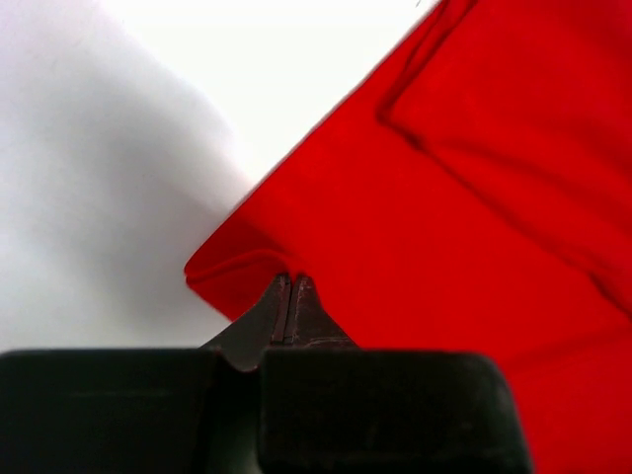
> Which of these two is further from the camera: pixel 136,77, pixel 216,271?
Pixel 216,271
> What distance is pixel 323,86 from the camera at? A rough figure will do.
0.18m
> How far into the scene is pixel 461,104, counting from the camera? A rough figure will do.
0.20m
